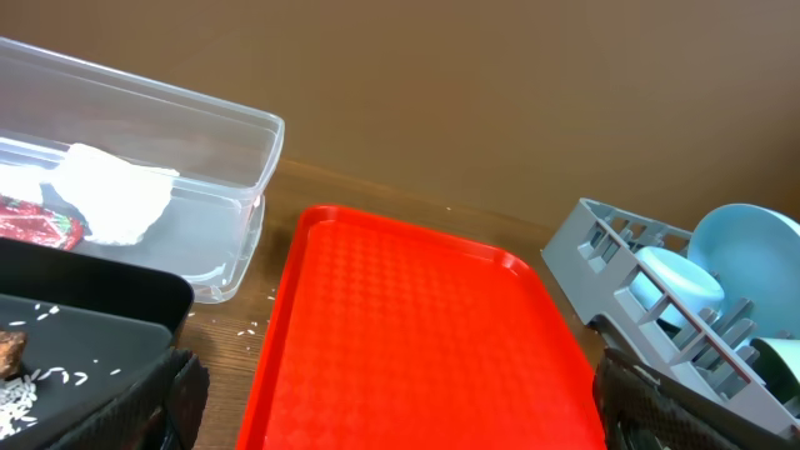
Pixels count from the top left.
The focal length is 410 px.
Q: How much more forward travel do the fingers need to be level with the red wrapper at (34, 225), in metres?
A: around 0.198 m
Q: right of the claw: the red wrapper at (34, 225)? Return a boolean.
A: false
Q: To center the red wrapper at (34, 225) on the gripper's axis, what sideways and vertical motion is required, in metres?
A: left: 0.274 m; down: 0.059 m
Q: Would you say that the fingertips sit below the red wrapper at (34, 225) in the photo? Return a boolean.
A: true
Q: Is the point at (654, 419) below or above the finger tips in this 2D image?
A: below
